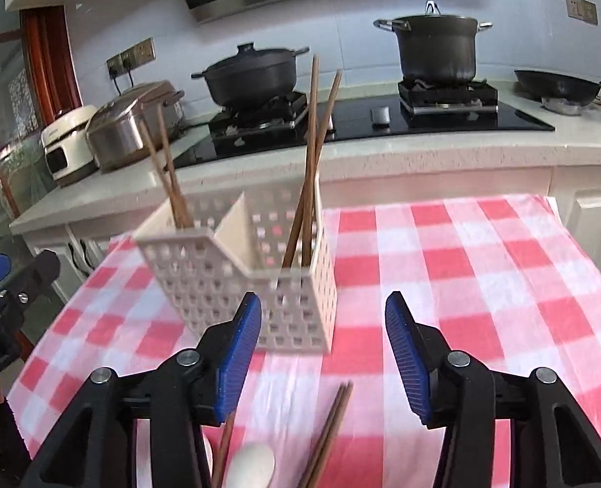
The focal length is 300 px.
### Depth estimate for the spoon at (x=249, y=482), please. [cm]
16.9

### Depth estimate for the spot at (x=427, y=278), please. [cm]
32.3

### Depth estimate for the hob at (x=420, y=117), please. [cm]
53.8

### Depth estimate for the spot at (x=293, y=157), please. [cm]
47.4

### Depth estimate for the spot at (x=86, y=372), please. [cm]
29.2

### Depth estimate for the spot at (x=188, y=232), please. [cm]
20.9

